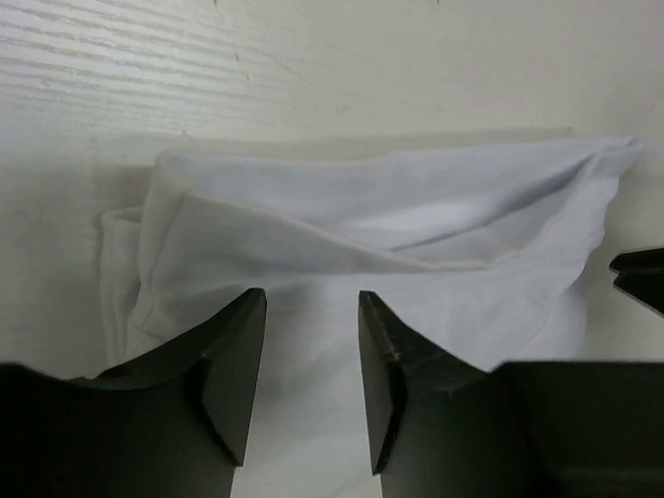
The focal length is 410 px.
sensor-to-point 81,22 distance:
4.7 in
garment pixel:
395,239
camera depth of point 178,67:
5.3 in
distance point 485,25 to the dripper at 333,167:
Can't see any dripper
